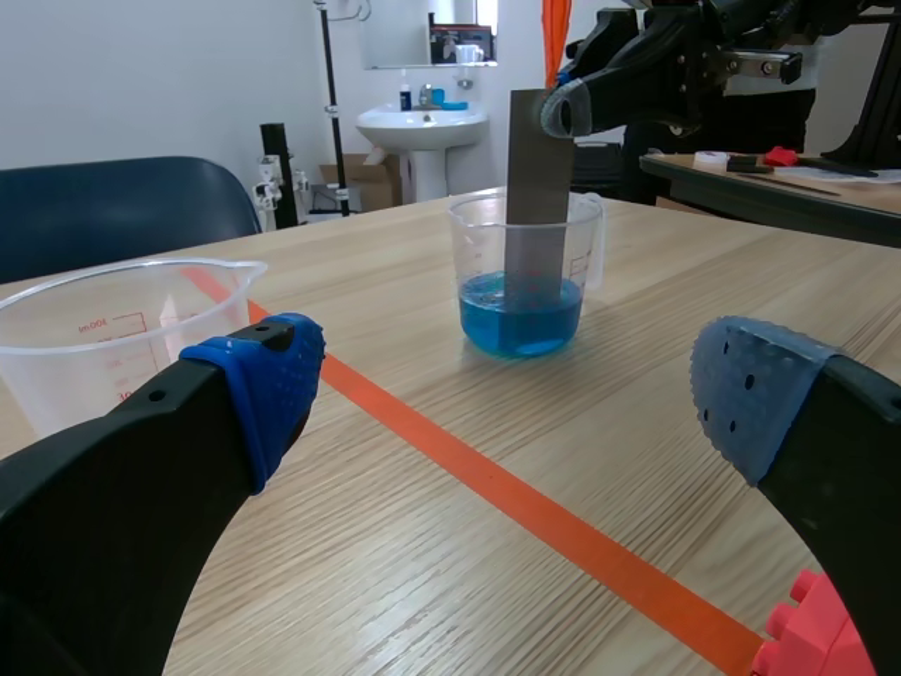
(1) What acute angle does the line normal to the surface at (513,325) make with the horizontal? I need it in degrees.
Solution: 6°.
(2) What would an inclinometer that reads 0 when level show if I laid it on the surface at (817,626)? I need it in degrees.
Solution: 1°.
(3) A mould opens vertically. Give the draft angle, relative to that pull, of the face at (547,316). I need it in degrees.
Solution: 5°.
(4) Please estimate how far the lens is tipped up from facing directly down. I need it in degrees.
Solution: 65°.
